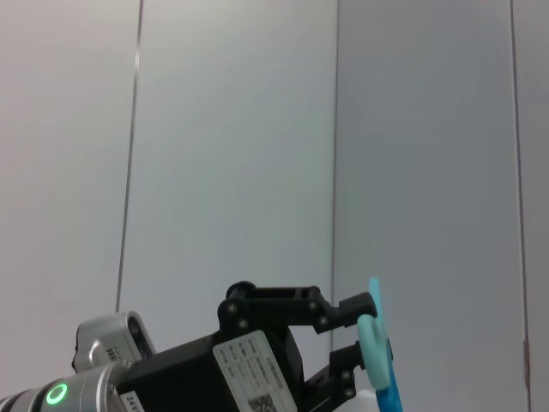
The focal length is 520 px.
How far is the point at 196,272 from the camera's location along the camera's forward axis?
2.631 feet

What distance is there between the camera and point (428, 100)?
0.723 m

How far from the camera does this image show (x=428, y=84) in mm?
728

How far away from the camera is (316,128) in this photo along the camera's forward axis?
94.0 centimetres

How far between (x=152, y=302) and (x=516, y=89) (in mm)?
558

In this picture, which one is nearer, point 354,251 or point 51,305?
point 51,305

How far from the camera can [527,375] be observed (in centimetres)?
53.4

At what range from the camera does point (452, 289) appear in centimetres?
64.4

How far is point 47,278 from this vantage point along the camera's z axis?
0.704 metres

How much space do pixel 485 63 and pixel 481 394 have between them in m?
0.386

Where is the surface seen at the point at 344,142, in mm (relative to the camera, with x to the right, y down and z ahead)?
(115, -117, 926)

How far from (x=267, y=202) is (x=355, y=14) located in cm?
37.4

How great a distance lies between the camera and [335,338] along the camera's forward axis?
88.5cm

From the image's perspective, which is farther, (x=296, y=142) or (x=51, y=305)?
(x=296, y=142)

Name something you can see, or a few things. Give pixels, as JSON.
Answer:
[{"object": "scissors", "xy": [377, 352]}]

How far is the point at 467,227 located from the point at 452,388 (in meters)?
0.193

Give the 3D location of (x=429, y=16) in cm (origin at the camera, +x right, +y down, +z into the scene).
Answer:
(21.0, -26.9, 73.8)
